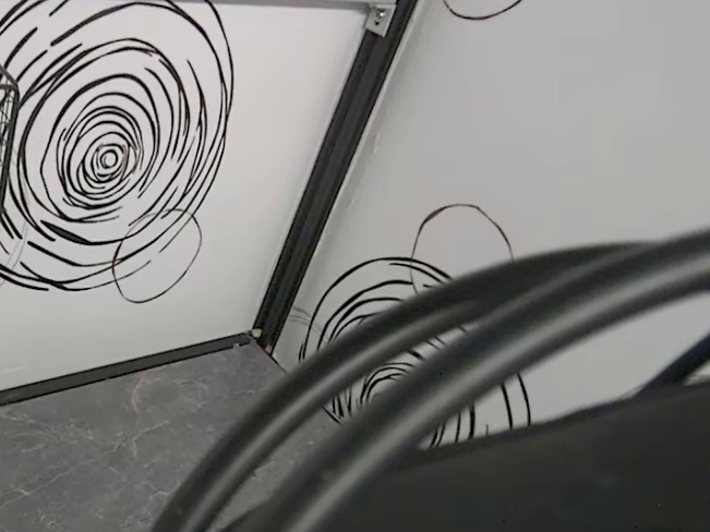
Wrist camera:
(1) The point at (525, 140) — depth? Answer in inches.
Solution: 32.7 inches
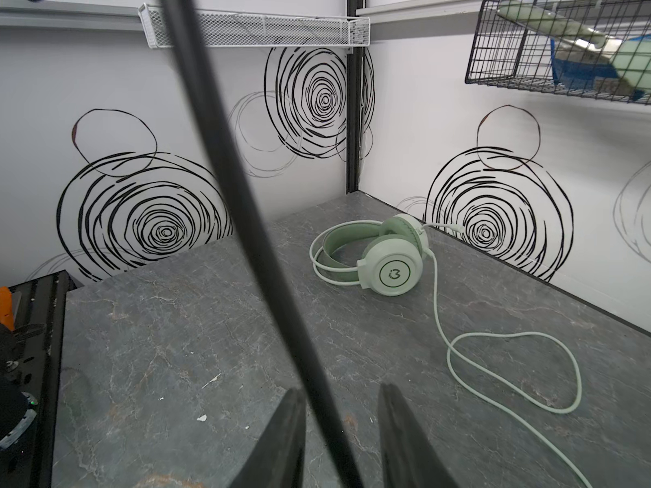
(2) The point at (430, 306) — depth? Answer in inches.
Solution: 17.8 inches
